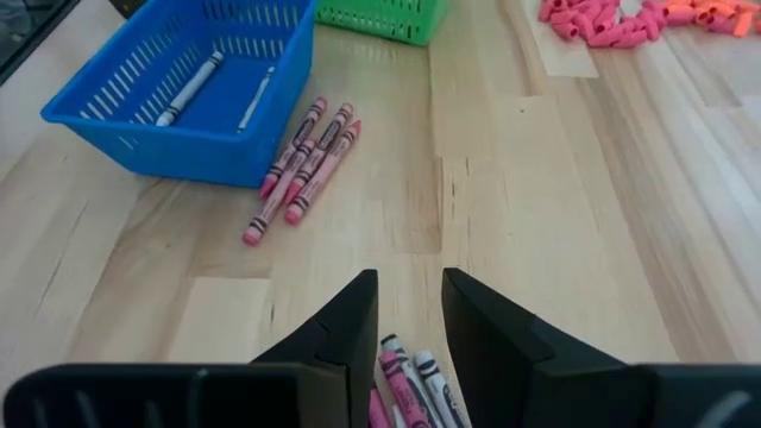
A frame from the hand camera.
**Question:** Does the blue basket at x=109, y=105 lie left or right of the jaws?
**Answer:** The blue basket at x=109, y=105 lies to the gripper's left.

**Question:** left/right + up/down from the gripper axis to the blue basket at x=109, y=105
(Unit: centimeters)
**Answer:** To center the blue basket at x=109, y=105 on the tool axis, the gripper moves 17.4 centimeters left and 3.7 centimeters up.

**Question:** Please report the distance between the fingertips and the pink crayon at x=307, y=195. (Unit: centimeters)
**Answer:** Distance from the claw tips to the pink crayon at x=307, y=195 is estimated at 13.5 centimeters.

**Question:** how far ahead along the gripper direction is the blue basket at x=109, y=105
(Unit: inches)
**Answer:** Along the tool axis, the blue basket at x=109, y=105 sits beyond the tool tip by 5.7 inches.

